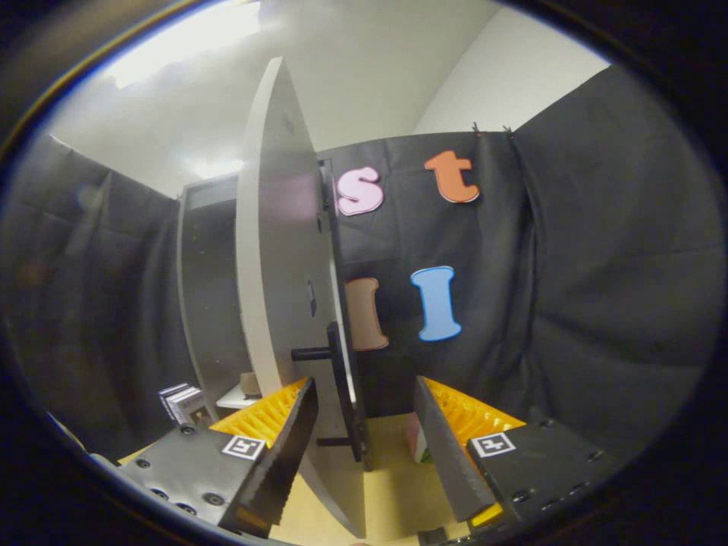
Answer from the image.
Give the pixel coordinates of a pale low shelf. Answer in JSON.

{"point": [233, 402]}

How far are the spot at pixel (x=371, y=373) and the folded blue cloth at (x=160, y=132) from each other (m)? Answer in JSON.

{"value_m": null}

What is the distance between the camera and the spot at pixel (x=478, y=241) (m)? Answer in JSON.

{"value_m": 0.846}

